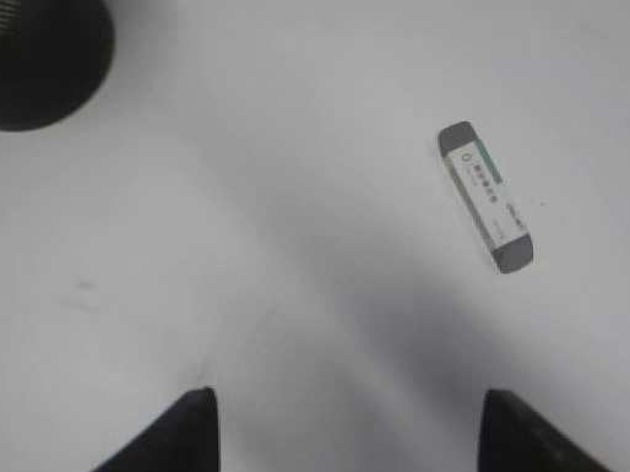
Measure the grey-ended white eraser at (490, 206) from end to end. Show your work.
True size ≈ 6.6 cm
Edges: (451, 127), (521, 267)
Size in pixels = √((521 − 451)² + (267 − 127)²) = 157 px
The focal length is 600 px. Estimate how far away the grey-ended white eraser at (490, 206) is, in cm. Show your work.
Depth = focal length × true size / size in pixels = 600 × 6.6 / 157 = 25.2 cm
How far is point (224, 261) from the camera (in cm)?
24.7
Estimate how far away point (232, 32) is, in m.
0.264
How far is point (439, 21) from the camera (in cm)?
26.8
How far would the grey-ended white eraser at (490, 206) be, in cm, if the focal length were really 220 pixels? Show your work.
Depth = focal length × true size / size in pixels = 220 × 6.6 / 157 = 9.2 cm
